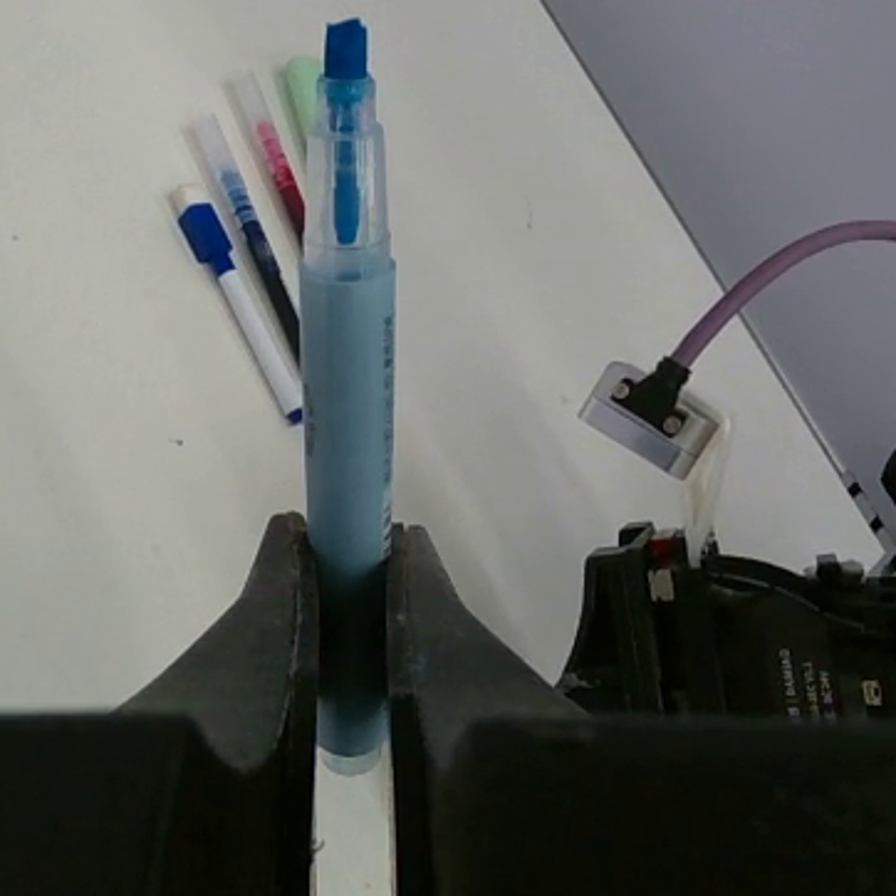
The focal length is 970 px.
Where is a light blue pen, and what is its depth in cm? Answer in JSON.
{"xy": [345, 271], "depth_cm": 10.4}
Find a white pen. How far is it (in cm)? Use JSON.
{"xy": [196, 219], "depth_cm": 40.9}
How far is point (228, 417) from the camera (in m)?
0.384
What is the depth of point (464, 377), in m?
0.481
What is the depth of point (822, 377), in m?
0.758
